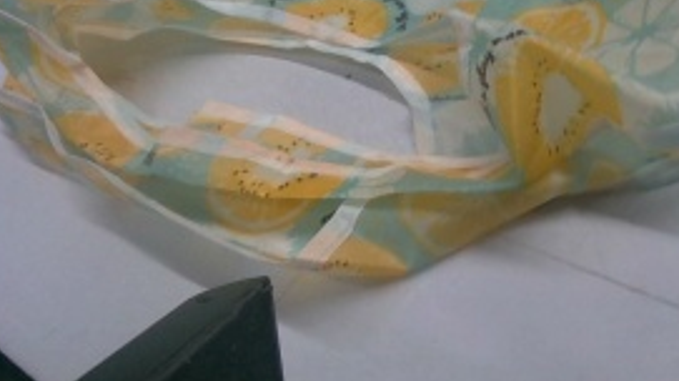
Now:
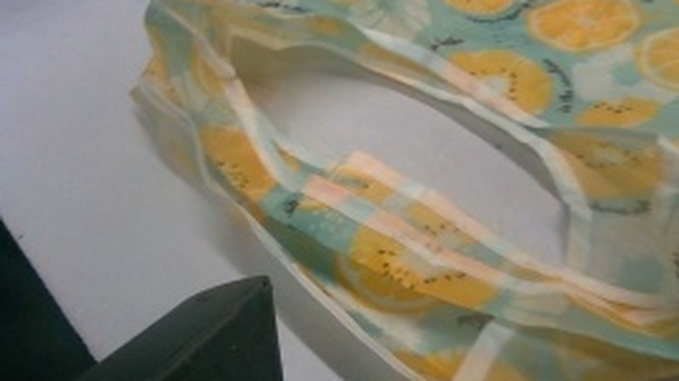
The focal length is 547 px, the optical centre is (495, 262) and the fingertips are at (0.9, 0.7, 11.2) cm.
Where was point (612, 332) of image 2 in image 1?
[444, 184]
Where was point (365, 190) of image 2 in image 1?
[219, 130]
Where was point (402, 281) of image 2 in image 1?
[257, 193]
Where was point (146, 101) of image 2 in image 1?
out of view
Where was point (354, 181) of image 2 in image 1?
[208, 126]
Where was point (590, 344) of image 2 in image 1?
[427, 200]
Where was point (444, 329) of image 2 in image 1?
[310, 231]
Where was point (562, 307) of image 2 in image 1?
[400, 175]
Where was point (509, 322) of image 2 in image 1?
[356, 200]
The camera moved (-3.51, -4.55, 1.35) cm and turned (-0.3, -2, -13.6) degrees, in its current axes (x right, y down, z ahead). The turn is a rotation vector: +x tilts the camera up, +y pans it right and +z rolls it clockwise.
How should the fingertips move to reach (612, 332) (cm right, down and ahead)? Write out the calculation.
In image 1: (444, 184)
Lens distortion: small
Without the rotation = (444, 184) rotated by (0.3, 2, 13.6) degrees = (483, 174)
Disparity in y = 174 - 332 = -158 px
Pixels from centre = 174 - 262 = -88 px
Depth = (focal length · move down - pixels from centre · move ahead) / disparity = (547 · (-4.55) - (-88) · 1.35) / (-158) = (-2488.85 - (-118.8)) / (-158) = -2370.05 / (-158) = 15.0 cm
Right of the camera = (x - centre x) · depth / focal length = (612 - 495) · 15.0 / 547 = 3.2 cm
Down from the camera = (y - centre y) · depth / focal length = (332 - 262) · 15.0 / 547 = 1.9 cm
Offset = (right, down, depth) - fingertips = (3.2, 1.9, 15.0) - (0.9, 0.7, 11.2) = (2.3, 1.2, 3.8) cm
If I closed now, would that point be between the fingertips? no
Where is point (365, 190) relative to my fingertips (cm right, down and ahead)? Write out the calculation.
In image 1: (219, 130)
Lens distortion: small
Without the rotation = (219, 130) rotated by (0.3, 2, 13.6) degrees = (280, 71)
Disparity in y = 71 - 190 = -119 px
Pixels from centre = 71 - 262 = -191 px
Depth = (focal length · move down - pixels from centre · move ahead) / disparity = (547 · (-4.55) - (-191) · 1.35) / (-119) = (-2488.85 - (-257.85)) / (-119) = -2231 / (-119) = 18.7 cm
Right of the camera = (x - centre x) · depth / focal length = (365 - 495) · 18.7 / 547 = -4.4 cm
Down from the camera = (y - centre y) · depth / focal length = (190 - 262) · 18.7 / 547 = -2.5 cm
Offset = (right, down, depth) - fingertips = (-4.4, -2.5, 18.7) - (0.9, 0.7, 11.2) = (-5.3, -3.2, 7.5) cm
If I closed now, would that point be between the fingertips? no
